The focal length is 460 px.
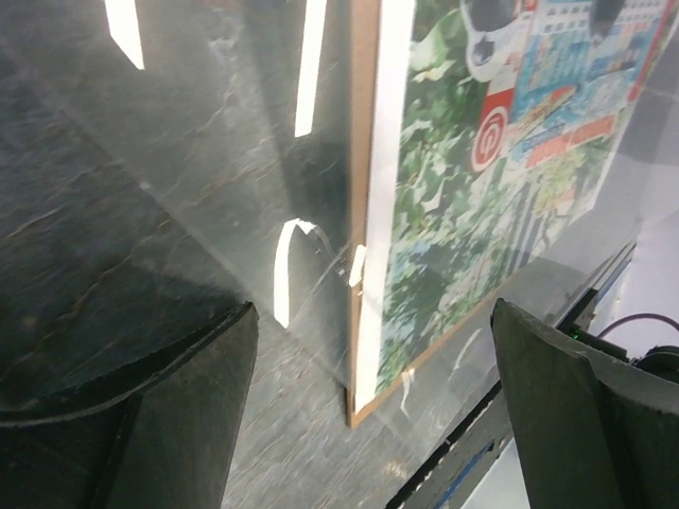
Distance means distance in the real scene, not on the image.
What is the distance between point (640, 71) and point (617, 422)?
1.008 ft

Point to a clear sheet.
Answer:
(231, 180)

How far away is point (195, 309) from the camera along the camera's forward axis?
0.14 meters

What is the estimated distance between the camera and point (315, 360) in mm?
190

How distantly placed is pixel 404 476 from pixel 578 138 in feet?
0.81

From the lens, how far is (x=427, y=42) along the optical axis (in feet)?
0.44

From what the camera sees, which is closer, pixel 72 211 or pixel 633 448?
pixel 633 448

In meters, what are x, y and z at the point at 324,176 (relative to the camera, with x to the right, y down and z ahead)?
(-0.005, -0.026, 0.158)

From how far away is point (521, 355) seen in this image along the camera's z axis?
115 millimetres

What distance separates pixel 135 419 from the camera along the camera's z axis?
77mm

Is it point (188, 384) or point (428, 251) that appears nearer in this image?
point (188, 384)

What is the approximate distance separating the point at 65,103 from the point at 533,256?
0.29m

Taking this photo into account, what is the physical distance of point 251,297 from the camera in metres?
0.15

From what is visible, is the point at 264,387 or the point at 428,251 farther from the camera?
the point at 428,251

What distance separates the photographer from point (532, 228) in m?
0.29

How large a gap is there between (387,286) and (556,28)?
0.13 m

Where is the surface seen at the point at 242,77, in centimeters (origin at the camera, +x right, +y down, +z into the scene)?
(-2.5, -4.7, 12.4)

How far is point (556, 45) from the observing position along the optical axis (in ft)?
0.64
